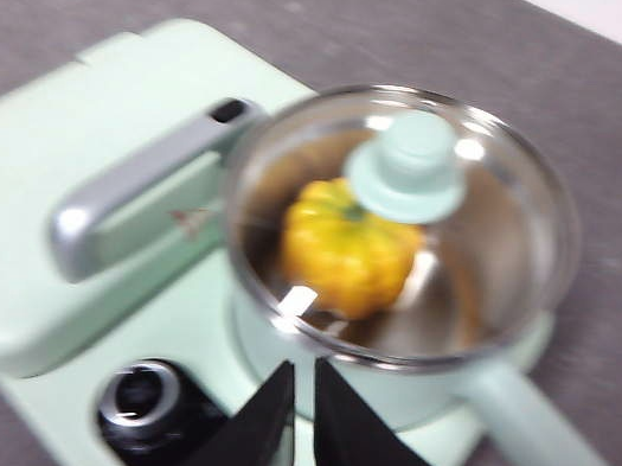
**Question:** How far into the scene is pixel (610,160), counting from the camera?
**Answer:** about 18.9 in

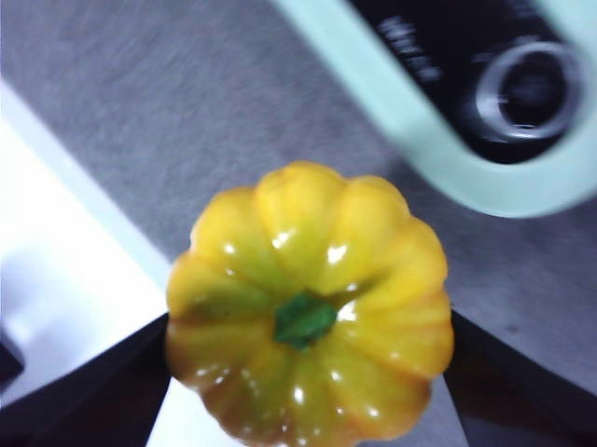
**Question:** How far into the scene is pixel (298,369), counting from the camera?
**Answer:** about 3.8 in

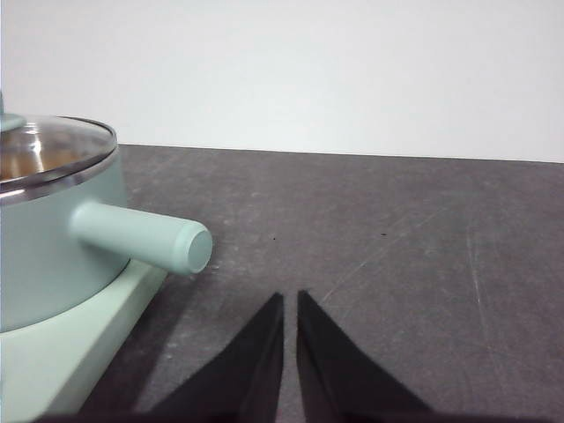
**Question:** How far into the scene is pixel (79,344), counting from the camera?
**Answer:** about 9.1 in

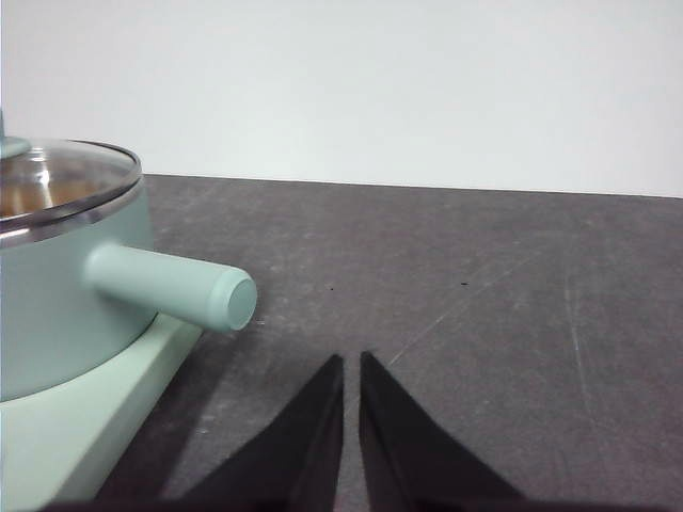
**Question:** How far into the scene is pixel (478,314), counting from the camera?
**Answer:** about 16.4 in

